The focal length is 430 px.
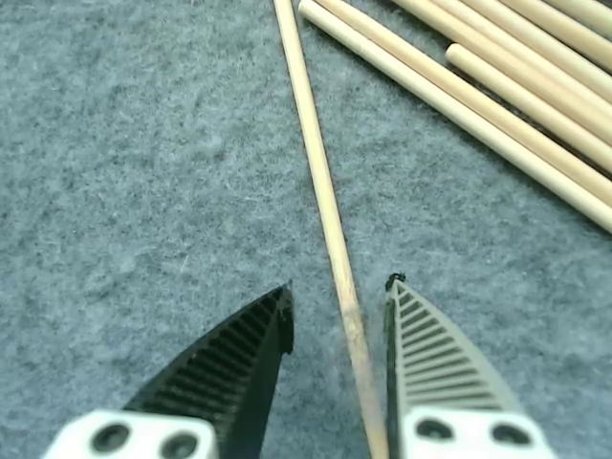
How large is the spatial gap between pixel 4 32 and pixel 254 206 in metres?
0.120

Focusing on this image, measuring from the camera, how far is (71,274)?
14.8 cm

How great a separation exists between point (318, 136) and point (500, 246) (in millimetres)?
65

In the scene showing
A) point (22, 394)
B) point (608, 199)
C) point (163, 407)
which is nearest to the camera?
point (163, 407)

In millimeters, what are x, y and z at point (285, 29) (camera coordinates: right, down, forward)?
(-7, -66, 144)

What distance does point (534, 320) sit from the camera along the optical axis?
0.126 m

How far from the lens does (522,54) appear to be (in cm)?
12.8

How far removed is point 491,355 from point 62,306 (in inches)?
5.48

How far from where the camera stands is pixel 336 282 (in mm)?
134

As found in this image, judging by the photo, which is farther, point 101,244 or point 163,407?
point 101,244

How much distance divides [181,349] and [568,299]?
11.9 cm

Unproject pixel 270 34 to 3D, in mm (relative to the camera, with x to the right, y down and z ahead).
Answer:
(-12, -66, 146)

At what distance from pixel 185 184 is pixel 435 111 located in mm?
84

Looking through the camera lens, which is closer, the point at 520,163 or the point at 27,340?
the point at 520,163

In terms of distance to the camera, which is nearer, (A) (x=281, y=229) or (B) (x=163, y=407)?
(B) (x=163, y=407)

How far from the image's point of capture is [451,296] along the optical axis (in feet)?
0.425

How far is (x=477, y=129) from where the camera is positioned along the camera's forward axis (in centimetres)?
12.9

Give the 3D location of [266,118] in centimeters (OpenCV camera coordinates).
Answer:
(-1.3, -3.7, 14.4)

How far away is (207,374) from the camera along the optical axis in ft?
0.296

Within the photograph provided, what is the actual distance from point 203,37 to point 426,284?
0.365 ft

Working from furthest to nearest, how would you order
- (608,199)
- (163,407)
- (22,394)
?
(22,394), (608,199), (163,407)

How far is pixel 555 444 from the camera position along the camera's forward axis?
12.1 centimetres

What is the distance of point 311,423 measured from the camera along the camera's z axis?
0.433ft
